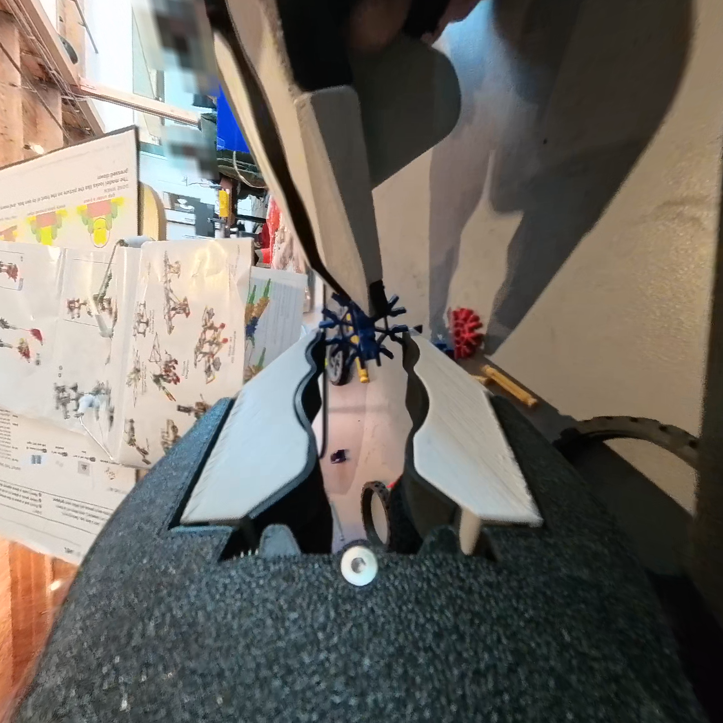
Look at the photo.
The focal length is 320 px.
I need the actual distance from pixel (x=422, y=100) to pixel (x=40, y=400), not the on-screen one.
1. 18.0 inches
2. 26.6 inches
1. 18.0 inches
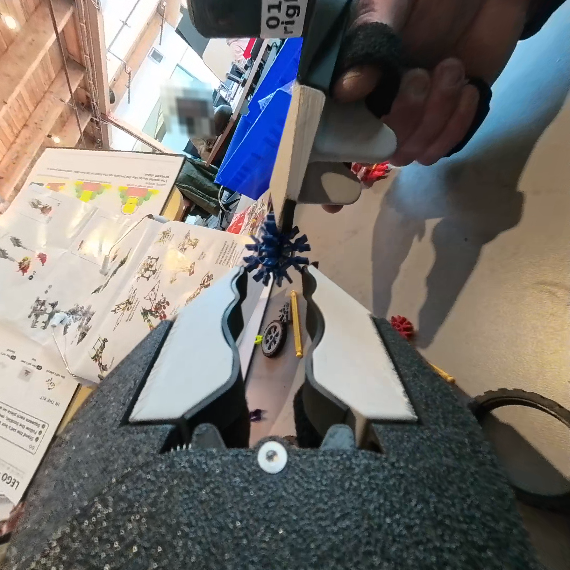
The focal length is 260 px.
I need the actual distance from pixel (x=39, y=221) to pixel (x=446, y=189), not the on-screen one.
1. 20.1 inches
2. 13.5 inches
1. 20.1 inches
